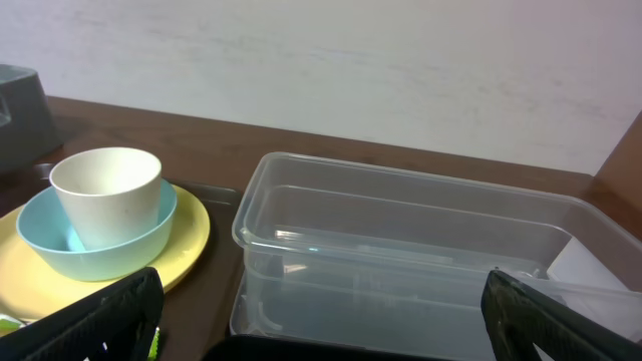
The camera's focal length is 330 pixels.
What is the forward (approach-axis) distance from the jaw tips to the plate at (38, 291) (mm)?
120mm
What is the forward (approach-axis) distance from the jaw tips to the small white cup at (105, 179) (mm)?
181mm
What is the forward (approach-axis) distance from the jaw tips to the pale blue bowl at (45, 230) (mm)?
152mm
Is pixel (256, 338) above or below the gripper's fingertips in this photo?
Below
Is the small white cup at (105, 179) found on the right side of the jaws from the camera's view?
No
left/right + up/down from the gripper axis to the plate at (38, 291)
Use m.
0.219m to the left, 0.114m down
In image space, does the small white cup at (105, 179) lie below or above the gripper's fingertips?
Above
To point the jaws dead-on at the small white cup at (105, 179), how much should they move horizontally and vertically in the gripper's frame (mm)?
185mm to the left, 46mm down
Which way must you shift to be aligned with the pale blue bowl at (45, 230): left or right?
Left
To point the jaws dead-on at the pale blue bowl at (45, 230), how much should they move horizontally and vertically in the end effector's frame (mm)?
227mm to the left, 78mm down
